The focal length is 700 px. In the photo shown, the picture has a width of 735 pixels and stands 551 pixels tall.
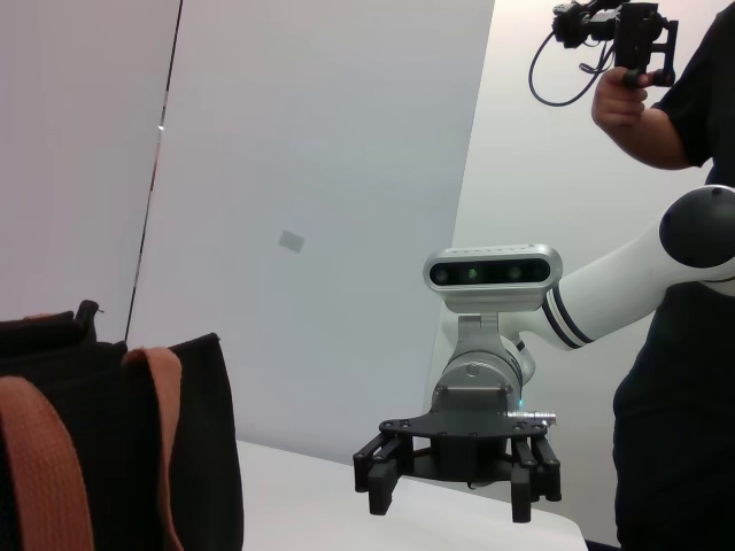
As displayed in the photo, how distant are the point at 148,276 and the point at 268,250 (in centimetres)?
17.1

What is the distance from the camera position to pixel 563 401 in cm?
186.6

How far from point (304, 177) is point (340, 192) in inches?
2.03

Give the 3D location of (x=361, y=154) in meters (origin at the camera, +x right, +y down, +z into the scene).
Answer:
(0.002, -0.164, 0.920)

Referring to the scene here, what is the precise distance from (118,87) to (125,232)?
0.617 ft

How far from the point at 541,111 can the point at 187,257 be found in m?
1.236

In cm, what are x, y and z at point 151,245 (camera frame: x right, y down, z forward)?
(-28.6, -4.6, 96.2)

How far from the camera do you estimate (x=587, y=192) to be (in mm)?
1862

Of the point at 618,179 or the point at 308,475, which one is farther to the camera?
the point at 618,179

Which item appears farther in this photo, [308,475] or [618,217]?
[618,217]

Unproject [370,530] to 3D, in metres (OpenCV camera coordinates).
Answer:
(0.010, 0.250, 0.696)

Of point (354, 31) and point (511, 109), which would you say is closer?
point (354, 31)

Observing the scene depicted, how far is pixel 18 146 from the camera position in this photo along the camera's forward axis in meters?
0.713

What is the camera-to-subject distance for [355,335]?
93.3 cm

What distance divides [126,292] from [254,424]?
252 mm

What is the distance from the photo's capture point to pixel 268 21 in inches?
36.48

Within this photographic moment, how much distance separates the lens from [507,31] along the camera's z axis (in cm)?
186.6

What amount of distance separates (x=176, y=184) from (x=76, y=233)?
0.167 m

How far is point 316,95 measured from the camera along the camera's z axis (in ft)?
3.032

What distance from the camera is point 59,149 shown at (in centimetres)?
77.1

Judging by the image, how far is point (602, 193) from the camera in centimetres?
185.6
